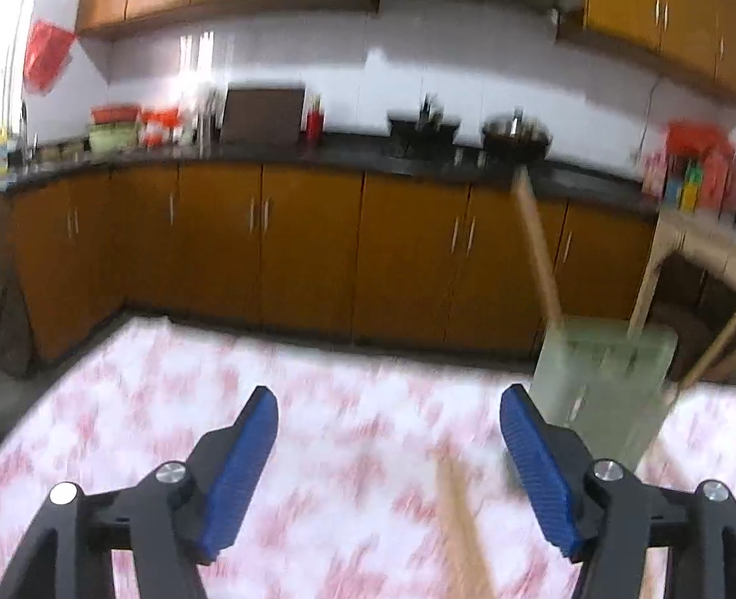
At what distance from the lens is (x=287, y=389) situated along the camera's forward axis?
1.386 ft

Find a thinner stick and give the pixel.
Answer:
(730, 324)

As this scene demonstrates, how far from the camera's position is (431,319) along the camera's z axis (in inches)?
62.12

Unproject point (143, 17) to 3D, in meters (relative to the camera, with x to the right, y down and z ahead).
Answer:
(-1.139, -1.379, 1.381)

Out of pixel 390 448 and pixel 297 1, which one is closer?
pixel 390 448

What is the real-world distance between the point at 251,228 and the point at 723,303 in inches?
79.46

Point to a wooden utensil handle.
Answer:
[536, 252]

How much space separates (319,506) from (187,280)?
5.091 ft

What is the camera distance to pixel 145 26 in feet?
5.086

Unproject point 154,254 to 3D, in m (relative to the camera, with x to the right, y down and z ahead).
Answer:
(-0.947, -0.193, 1.591)

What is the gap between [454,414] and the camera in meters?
0.407

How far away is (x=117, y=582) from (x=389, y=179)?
135.4 centimetres

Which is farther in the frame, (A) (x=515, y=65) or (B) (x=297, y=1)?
(A) (x=515, y=65)

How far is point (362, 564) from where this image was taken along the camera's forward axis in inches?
9.56

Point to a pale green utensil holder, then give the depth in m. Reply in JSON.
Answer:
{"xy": [603, 380], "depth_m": 0.242}

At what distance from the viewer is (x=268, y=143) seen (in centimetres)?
175.0

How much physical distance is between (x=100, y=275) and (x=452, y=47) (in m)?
1.939

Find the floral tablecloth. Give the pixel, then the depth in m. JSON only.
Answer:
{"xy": [327, 520], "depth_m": 0.277}

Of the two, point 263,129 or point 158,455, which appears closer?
point 158,455

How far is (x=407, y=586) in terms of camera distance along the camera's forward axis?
0.227 m

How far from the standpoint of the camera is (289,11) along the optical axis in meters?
1.566
